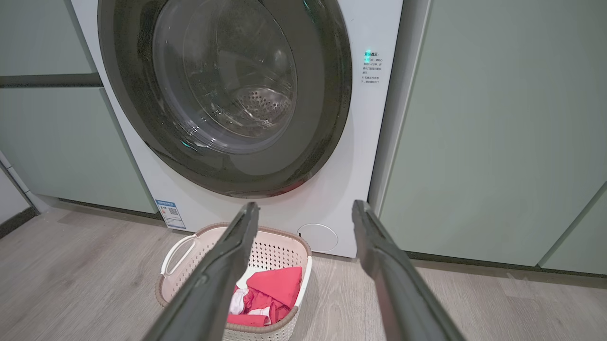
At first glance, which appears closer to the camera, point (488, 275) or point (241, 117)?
point (241, 117)

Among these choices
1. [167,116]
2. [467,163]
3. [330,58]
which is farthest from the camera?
[167,116]

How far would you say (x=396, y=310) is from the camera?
60 millimetres

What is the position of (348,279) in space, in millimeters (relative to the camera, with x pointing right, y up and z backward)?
(124, -291, -627)

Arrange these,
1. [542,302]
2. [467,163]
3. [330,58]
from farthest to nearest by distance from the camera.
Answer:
1. [542,302]
2. [467,163]
3. [330,58]

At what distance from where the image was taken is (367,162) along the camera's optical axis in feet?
1.57

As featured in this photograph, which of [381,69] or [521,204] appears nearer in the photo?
[381,69]

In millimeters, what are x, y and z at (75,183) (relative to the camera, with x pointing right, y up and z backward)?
(-736, -35, -728)

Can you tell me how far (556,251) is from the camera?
52.4 cm

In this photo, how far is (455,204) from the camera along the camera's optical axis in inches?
19.81

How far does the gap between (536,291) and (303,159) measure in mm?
726

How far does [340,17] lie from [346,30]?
2.3 centimetres

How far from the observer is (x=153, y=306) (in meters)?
0.57

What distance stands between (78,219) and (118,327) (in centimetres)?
55.4

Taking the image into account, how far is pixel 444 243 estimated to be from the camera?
0.57 m

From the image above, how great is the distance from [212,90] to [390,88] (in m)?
0.36

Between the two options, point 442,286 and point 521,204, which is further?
point 442,286

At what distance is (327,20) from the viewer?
325 mm

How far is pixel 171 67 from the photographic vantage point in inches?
18.88

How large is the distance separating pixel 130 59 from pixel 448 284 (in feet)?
3.01

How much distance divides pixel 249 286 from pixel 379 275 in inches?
19.66

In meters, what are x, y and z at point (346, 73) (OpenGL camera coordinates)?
(0.068, 0.152, -0.354)

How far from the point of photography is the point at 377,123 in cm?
43.3
